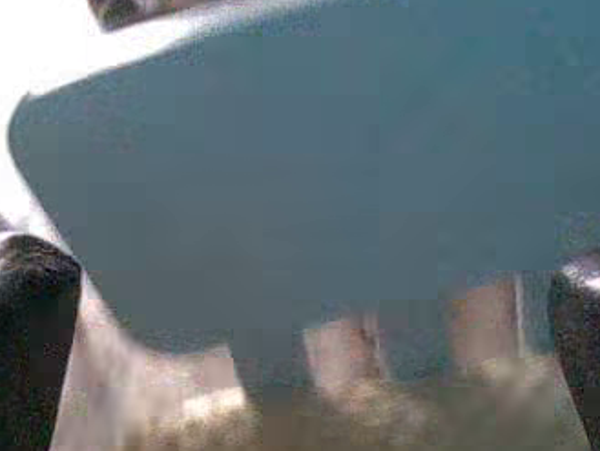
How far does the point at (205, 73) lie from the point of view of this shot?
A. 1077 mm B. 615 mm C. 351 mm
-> C. 351 mm
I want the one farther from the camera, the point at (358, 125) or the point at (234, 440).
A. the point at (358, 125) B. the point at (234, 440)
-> B. the point at (234, 440)
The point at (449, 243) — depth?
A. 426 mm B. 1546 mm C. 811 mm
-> A. 426 mm
